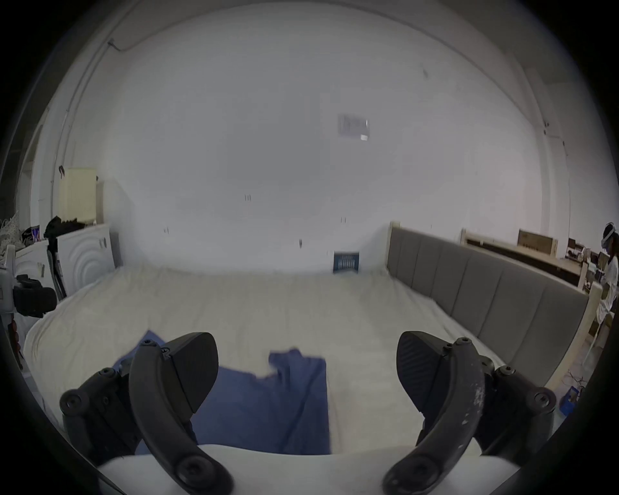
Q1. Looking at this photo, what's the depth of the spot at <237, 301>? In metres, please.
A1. 0.733 m

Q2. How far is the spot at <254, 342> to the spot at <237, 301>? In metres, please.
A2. 0.282 m

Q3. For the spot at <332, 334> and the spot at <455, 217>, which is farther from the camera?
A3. the spot at <455, 217>

